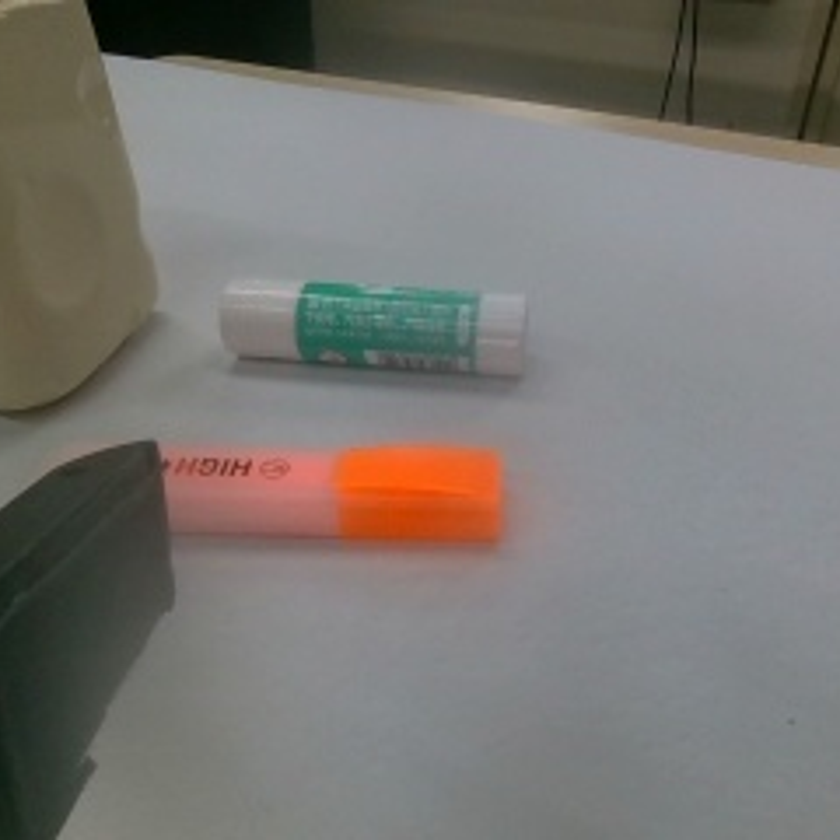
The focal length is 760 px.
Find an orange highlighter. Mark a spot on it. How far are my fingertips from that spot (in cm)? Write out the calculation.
Where the fingertips would meet: pixel (507, 463), depth ≈ 11.2 cm
Orange highlighter: pixel (379, 491), depth ≈ 18.1 cm
Forward = object depth − fingertip depth = 18.1 − 11.2 = 6.9 cm
Right of the fingertips ≈ -2.5 cm
Down from the fingertips ≈ 1.1 cm
Total distance = √(forward² + right² + down²) = √(6.9² + (-2.5)² + 1.1²) = 7.4 cm
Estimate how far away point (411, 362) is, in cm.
23.6
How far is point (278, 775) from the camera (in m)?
0.141
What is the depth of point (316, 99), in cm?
49.0
